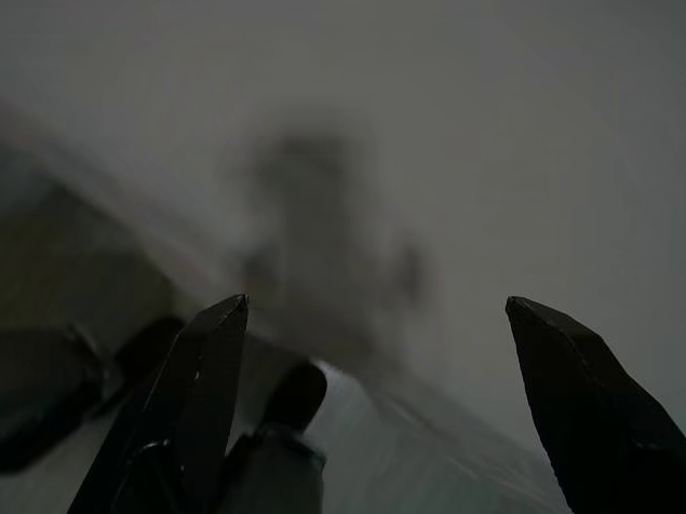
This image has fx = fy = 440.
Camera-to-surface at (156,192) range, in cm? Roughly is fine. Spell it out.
twenty-one centimetres
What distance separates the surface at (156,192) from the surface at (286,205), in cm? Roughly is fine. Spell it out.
six centimetres
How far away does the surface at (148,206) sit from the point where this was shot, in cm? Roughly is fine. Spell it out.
twenty-two centimetres
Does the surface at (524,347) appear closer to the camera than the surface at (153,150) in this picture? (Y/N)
Y
